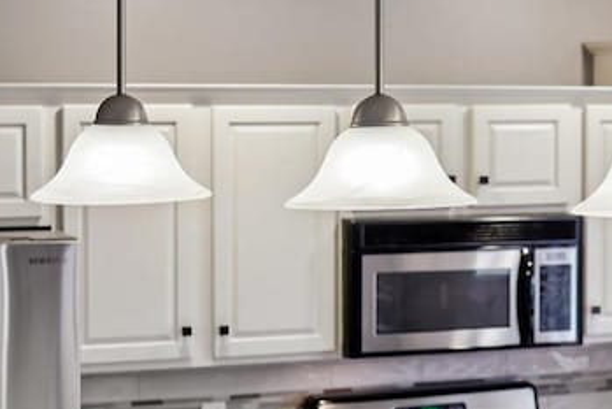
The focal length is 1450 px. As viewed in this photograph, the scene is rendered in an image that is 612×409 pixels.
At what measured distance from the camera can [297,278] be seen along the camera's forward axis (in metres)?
4.26

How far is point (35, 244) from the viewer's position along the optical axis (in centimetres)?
332

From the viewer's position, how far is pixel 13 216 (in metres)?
4.03

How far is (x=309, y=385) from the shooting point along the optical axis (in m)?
4.60

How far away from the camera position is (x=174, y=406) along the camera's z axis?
449 centimetres

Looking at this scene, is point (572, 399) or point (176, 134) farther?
point (572, 399)

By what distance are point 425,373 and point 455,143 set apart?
2.69 feet

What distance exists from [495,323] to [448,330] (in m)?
0.16

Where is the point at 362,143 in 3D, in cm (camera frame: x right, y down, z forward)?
(9, -9, 220)

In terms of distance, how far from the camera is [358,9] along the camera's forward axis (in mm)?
4608

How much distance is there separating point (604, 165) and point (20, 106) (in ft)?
5.85

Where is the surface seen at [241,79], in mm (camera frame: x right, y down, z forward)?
(-202, -387, 4517)

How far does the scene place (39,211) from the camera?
159 inches

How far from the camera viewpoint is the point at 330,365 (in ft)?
15.1

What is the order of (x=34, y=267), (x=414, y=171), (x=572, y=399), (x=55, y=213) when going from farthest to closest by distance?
(x=572, y=399) > (x=55, y=213) > (x=34, y=267) > (x=414, y=171)

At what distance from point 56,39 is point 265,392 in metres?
1.26

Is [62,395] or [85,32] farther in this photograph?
[85,32]

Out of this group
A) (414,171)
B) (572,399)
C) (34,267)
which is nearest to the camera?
(414,171)

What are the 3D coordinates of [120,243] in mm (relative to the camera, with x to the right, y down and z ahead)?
(-522, 108, 4135)

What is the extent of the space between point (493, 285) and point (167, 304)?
995 mm

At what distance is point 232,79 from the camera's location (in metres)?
4.52

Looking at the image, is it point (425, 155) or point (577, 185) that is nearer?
point (425, 155)

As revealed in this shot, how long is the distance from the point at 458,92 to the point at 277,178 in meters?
0.61
